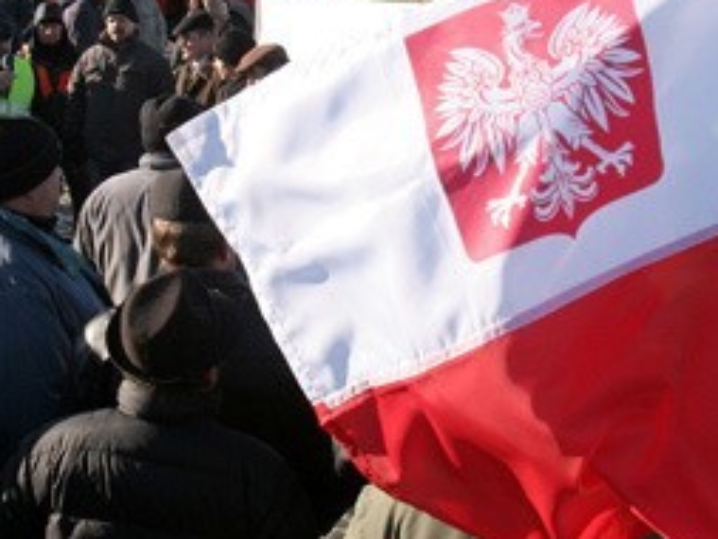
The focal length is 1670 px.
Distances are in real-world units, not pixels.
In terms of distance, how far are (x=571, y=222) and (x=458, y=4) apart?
45 cm

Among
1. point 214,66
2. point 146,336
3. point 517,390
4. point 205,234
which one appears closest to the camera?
point 517,390

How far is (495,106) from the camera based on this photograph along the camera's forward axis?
2.61m

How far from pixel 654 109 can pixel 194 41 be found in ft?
23.5

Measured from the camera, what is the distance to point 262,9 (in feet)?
31.5

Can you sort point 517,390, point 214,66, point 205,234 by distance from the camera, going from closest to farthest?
point 517,390, point 205,234, point 214,66

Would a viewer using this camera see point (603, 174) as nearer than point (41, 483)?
Yes

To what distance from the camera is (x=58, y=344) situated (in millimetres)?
4297

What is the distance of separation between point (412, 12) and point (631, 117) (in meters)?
0.45

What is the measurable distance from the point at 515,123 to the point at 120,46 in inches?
285

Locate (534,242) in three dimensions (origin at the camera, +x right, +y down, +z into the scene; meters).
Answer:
(0.27, -0.04, 2.52)

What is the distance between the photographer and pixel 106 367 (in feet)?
13.1

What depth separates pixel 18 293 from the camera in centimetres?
429

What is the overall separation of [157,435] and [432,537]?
780 mm

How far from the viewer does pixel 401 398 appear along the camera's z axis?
8.31 ft

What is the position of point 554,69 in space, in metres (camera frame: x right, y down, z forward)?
(0.30, -0.31, 2.57)

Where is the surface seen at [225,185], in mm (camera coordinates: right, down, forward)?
(-219, -137, 2727)

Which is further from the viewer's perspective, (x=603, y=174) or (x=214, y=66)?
(x=214, y=66)

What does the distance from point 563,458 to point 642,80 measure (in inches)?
23.0

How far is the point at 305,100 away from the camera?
2715 millimetres

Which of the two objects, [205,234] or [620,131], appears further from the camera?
[205,234]

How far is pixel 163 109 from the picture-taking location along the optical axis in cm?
613

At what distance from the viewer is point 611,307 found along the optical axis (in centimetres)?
248
